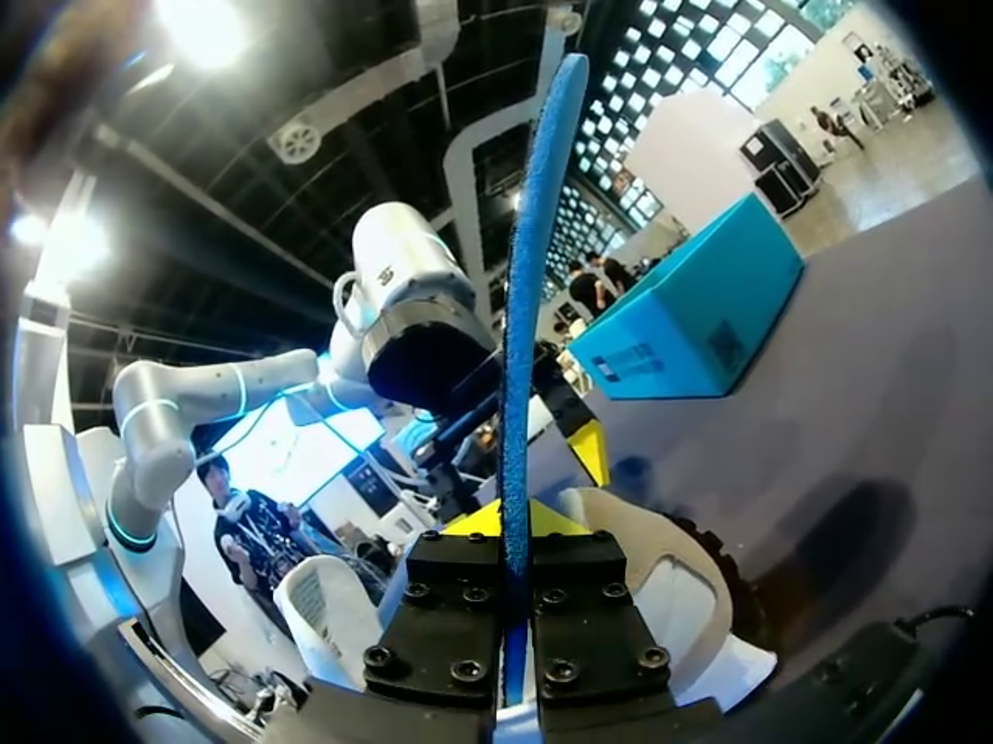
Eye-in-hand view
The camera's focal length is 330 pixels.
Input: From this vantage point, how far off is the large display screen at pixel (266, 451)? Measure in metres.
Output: Close to 1.482 m.
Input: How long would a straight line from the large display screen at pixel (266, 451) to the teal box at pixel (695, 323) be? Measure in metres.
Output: My estimate is 2.110 m.
